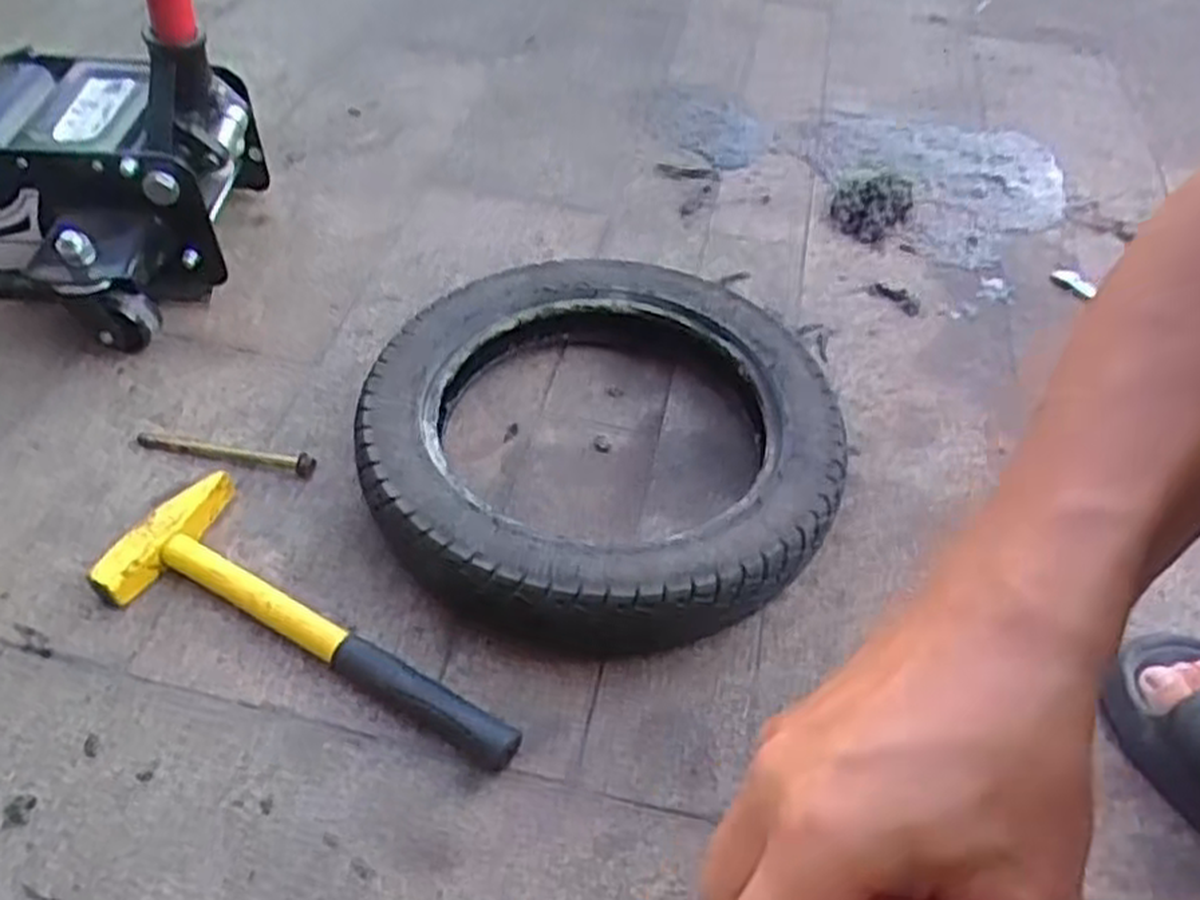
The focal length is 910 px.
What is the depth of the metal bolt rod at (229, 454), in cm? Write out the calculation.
Edge pixels: (138, 444), (316, 467)
Actual size ≈ 14.2 cm
Size in the image = sqrt((316 - 138)^2 + (467 - 444)^2) = 179 px
Depth = focal length * actual size / size in the image = 910 * 14.2 / 179 = 72.2 cm
